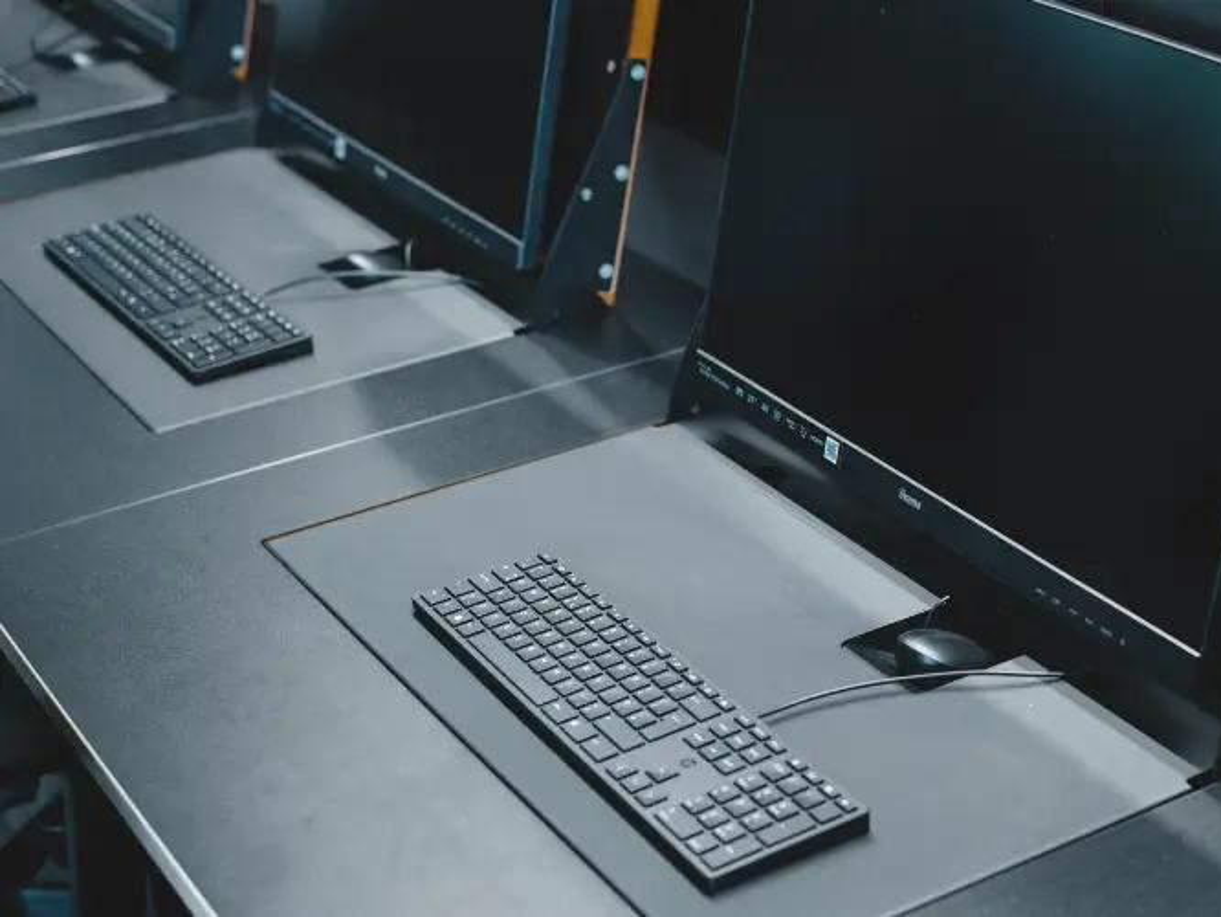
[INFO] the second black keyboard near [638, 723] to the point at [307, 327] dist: 0.9m.
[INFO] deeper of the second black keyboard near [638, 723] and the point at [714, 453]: The point at [714, 453].
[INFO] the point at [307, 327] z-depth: 3.3m.
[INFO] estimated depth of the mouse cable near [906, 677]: 2.7m.
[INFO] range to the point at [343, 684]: 2.6m.
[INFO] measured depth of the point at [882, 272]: 2.7m.
